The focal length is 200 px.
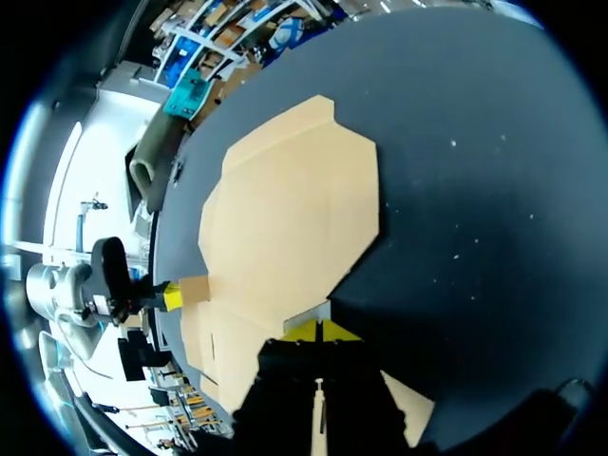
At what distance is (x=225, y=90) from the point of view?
1.192 m

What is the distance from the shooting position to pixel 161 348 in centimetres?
90.3

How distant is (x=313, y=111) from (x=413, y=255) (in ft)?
0.512

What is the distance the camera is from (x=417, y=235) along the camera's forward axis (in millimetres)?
102

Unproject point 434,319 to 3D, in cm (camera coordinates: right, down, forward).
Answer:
(6.4, 4.2, 9.0)

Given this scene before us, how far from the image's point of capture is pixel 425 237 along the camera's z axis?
3.89 inches

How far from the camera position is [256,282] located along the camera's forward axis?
0.178 metres

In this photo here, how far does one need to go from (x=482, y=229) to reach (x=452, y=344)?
2.53 inches

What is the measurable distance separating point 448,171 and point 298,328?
12.2 centimetres

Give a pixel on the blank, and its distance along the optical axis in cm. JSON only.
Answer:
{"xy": [295, 208], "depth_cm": 15.7}

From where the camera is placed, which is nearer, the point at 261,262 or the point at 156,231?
the point at 261,262

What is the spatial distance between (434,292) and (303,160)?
14.0 centimetres

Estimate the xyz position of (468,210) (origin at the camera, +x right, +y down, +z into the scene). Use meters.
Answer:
(0.082, -0.018, 0.085)

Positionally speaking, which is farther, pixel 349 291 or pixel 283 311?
pixel 283 311

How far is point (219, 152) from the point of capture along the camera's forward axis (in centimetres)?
28.4

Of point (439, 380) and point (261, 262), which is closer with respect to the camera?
point (439, 380)

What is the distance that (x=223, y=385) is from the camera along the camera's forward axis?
8.28 inches

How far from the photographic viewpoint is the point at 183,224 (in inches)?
13.93
